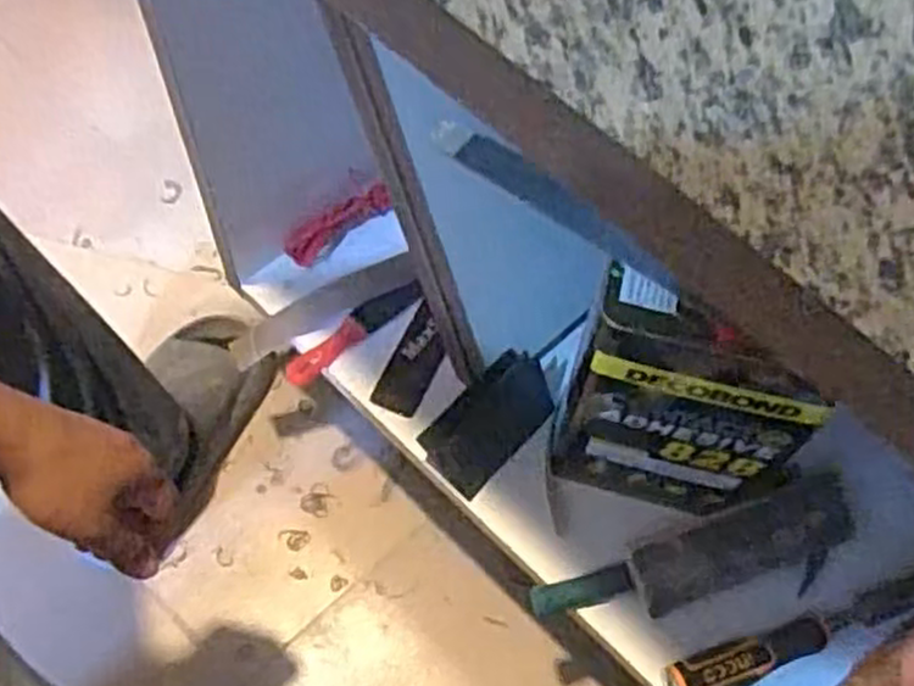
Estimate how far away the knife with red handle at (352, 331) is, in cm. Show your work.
Edge pixels: (286, 383), (415, 284)
Actual span ≈ 14.5 cm
Span in the image = √((415 - 286)² + (383 - 284)²) = 163 px
Focal length ≈ 920 px
Depth = focal length · actual span / span in the image = 920 · 14.5 / 163 = 81.8 cm
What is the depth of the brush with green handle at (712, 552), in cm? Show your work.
Edge pixels: (534, 616), (845, 485)
Actual span ≈ 26.8 cm
Span in the image = √((845 - 534)² + (616 - 485)²) = 337 px
Depth = focal length · actual span / span in the image = 920 · 26.8 / 337 = 73.2 cm
